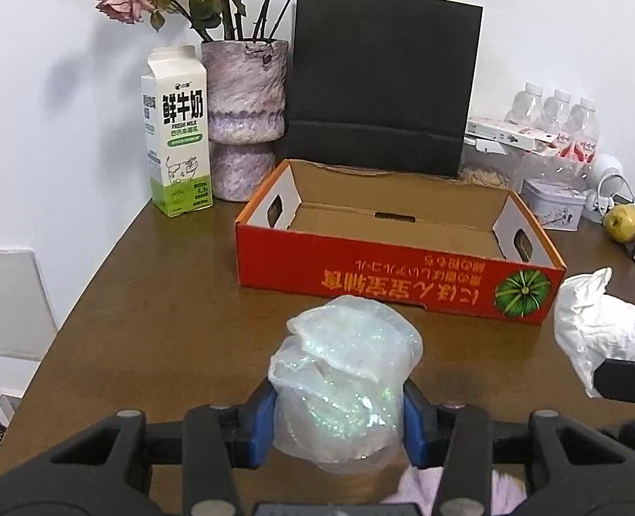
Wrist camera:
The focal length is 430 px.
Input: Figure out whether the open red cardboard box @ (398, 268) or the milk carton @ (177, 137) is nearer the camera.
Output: The open red cardboard box
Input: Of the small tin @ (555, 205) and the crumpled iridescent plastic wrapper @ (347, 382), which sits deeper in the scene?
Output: The small tin
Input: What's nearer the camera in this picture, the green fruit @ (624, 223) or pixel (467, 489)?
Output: Pixel (467, 489)
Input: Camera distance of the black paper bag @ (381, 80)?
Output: 54.3 centimetres
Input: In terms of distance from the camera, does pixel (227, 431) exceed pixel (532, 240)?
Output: No
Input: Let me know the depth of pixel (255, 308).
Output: 40.0 centimetres
